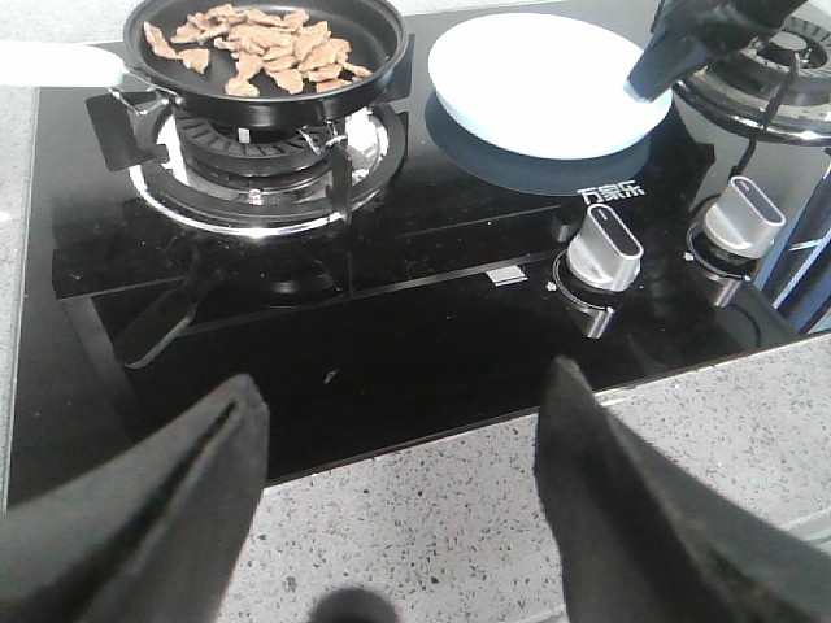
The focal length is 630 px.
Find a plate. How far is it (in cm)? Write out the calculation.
Location: (533, 83)
Opposite edges: (429, 63), (668, 110)
Size in the image = sqrt((668 - 429)^2 + (110 - 63)^2) = 244 px
Real size: about 18.2 cm
Distance = focal length * real size / size in the image = 630 * 18.2 / 244 = 47.0 cm
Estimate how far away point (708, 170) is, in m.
0.457
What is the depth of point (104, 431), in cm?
29.8
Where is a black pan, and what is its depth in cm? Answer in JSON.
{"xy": [370, 25], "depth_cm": 42.1}
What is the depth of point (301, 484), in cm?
28.9
